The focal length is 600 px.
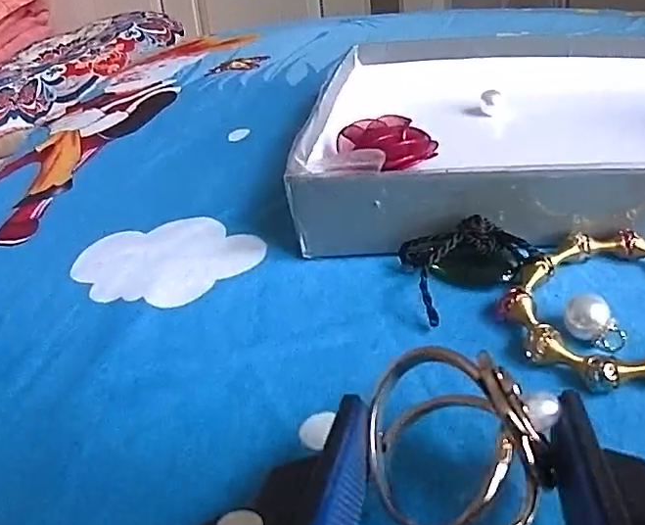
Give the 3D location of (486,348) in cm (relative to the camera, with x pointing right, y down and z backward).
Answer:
(4.7, 2.5, -16.8)

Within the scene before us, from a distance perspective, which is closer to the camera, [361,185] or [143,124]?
[361,185]

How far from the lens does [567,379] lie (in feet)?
0.499

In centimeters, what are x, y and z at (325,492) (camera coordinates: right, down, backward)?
(-0.1, 3.3, -8.4)

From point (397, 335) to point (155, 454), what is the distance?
8.0 cm

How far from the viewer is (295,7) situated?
922mm

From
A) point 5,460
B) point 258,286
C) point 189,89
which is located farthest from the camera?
point 189,89

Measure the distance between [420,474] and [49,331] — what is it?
151 mm

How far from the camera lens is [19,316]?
8.90 inches

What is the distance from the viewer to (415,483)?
0.450ft

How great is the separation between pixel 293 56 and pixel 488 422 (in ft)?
1.191

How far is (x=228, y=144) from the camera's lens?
32.7cm

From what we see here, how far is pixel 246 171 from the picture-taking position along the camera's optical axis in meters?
0.293

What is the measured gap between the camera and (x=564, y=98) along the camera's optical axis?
30.0 centimetres

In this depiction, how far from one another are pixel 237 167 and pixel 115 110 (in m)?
0.169

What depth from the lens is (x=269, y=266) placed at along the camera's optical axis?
0.732 ft

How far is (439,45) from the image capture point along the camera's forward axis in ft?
1.077

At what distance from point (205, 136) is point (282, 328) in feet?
0.609

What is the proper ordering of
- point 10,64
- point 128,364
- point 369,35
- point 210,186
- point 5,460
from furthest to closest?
point 10,64
point 369,35
point 210,186
point 128,364
point 5,460

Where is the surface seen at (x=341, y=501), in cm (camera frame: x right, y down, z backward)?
(0.2, 3.6, -8.8)

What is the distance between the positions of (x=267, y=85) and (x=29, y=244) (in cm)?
19.8

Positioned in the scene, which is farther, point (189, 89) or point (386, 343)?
point (189, 89)

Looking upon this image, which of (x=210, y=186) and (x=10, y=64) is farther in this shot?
(x=10, y=64)
